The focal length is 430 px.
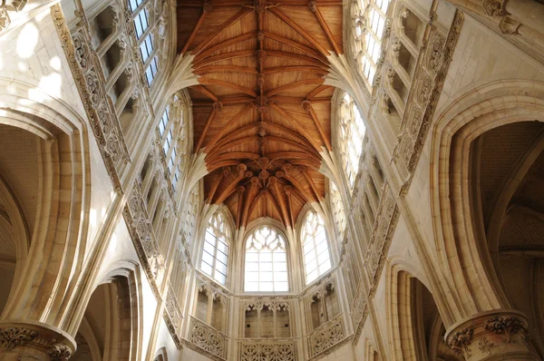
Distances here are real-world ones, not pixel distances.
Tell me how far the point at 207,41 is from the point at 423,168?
10.9 m

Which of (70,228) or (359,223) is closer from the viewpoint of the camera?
(70,228)

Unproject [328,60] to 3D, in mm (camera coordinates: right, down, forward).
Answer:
(2238, -4744, 16828)

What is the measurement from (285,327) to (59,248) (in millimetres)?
12932

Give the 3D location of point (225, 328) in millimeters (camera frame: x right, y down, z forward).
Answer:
(-2010, 6382, 18344)

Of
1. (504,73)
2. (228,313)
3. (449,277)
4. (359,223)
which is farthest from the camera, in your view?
(228,313)

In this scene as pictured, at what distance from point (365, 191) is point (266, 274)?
8.85m

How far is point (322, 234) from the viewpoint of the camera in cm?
2156

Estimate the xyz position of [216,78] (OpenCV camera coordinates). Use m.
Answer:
(-2.40, -4.39, 18.34)

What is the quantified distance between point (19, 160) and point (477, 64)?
30.9 feet

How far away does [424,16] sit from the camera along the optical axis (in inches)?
359

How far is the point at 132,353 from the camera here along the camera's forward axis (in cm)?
1152

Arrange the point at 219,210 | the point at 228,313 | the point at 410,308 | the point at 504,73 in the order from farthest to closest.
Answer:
the point at 219,210
the point at 228,313
the point at 410,308
the point at 504,73

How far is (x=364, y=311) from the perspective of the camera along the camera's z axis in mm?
14383

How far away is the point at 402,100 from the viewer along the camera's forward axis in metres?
11.2

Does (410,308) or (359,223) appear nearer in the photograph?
(410,308)

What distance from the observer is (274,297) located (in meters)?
19.8

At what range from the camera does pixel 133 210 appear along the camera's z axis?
1129 cm

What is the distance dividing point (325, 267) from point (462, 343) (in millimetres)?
12836

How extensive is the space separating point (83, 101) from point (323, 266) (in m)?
14.4

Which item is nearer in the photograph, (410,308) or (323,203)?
(410,308)

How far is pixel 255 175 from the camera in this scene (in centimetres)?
2325

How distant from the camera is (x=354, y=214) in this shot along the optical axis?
1605 centimetres
